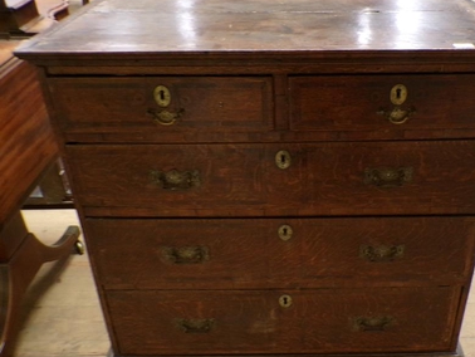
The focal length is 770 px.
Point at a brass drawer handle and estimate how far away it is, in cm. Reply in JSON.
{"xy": [176, 179], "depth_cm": 151.5}
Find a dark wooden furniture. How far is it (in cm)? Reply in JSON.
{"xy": [283, 175], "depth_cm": 151.7}
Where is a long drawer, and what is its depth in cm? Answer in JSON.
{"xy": [282, 177], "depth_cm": 151.9}
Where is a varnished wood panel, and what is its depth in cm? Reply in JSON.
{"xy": [280, 27], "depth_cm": 151.6}
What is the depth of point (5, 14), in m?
1.941
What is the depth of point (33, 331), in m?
1.972
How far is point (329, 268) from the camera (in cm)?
164.2
